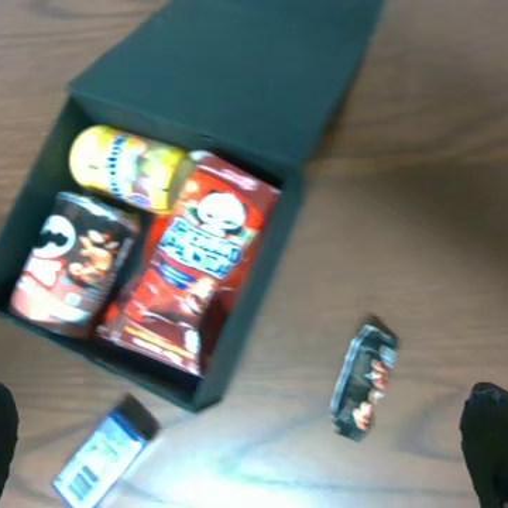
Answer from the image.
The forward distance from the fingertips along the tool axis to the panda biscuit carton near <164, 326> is 0.169 m.
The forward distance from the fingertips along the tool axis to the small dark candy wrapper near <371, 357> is 0.204 m.
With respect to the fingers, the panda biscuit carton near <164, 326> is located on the left.
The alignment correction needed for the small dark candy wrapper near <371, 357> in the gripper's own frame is 0.098 m to the right and 0.140 m down.
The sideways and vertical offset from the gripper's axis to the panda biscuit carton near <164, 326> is 0.046 m to the left and 0.090 m down.
